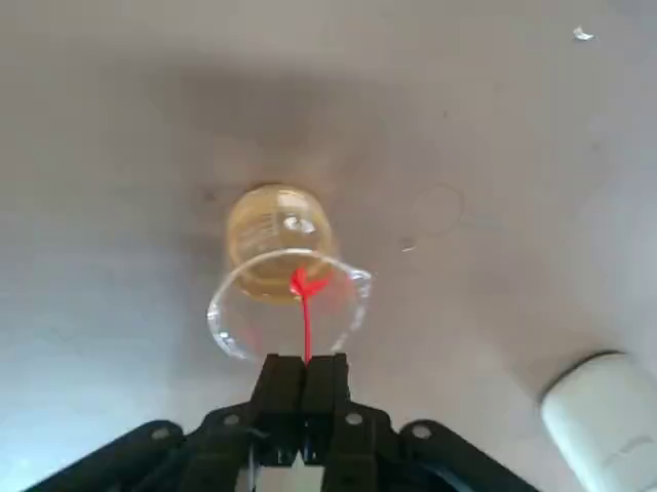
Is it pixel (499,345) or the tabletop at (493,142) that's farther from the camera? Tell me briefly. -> Probably pixel (499,345).
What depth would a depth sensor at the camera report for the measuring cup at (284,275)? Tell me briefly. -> Maybe 260 mm.
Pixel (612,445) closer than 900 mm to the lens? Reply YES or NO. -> YES
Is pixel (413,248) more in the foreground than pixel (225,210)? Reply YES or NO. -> NO
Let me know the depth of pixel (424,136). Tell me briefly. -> Around 263 mm.
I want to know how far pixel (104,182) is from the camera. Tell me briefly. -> Close to 245 mm.
